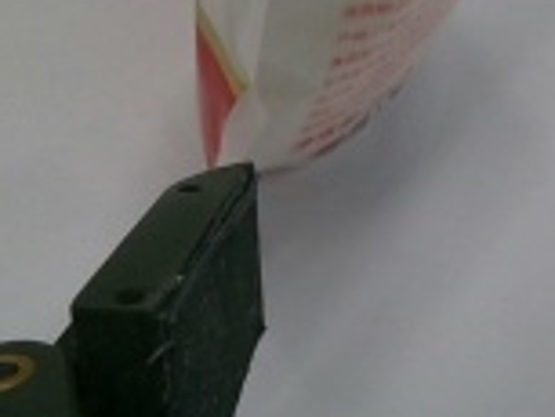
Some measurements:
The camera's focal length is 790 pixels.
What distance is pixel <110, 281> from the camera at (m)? The distance from the camera to pixel <110, 281> is 0.081 m.
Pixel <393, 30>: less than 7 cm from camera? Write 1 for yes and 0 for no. 0
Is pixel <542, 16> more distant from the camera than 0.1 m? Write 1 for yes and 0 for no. 1
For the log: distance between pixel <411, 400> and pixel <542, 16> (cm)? The 3D distance between pixel <411, 400> and pixel <542, 16> comes to 12.8 cm.
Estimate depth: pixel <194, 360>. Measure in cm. In this image, the depth of pixel <194, 360> is roughly 8.0 cm.
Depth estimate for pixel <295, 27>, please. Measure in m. Measured from the camera, pixel <295, 27> is 0.122 m away.
